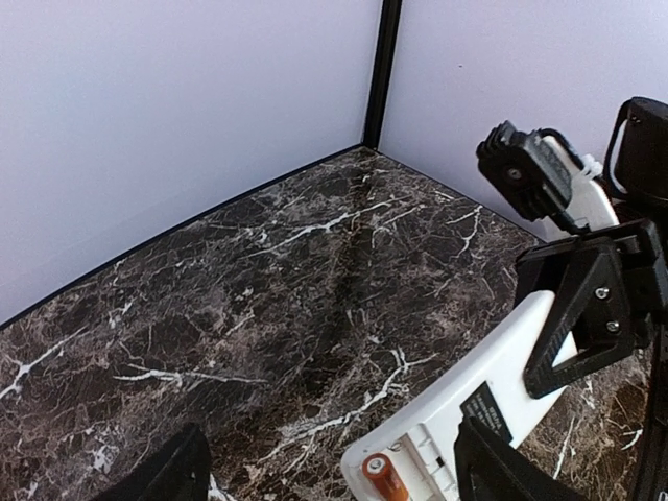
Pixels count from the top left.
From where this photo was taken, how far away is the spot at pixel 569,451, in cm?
29.3 centimeters
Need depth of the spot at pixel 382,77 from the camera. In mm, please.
728 millimeters
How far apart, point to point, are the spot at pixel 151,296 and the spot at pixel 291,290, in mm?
180 millimeters
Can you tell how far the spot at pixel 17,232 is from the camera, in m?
0.342 meters
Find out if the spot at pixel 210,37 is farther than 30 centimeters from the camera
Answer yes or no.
Yes
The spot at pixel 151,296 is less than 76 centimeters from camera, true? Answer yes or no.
Yes
